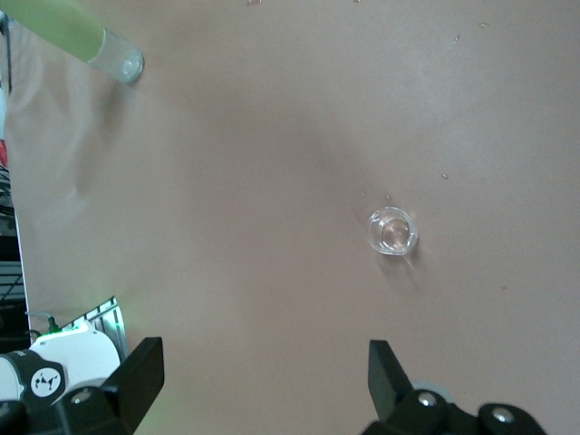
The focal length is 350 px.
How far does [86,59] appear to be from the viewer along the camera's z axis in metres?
0.601

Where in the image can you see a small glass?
(393,231)

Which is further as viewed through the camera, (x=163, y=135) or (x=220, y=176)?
(x=163, y=135)

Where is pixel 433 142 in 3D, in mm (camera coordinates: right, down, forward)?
(164, -88, 404)

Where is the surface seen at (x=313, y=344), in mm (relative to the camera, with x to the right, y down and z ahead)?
(26, 157, 437)

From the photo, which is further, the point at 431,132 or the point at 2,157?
the point at 2,157

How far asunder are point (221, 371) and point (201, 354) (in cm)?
4.2

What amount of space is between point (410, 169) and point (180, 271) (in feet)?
1.218

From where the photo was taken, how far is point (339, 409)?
1.347 feet

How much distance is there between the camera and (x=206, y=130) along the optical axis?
1.864 feet

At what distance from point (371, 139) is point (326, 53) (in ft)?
0.487

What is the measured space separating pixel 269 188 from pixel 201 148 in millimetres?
152

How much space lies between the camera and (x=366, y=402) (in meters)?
0.398

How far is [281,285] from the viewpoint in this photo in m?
0.468

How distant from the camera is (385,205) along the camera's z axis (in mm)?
419

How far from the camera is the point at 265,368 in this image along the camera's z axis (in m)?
0.461

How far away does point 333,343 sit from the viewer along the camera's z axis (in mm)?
425

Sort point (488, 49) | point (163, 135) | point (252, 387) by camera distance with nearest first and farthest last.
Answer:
point (488, 49), point (252, 387), point (163, 135)
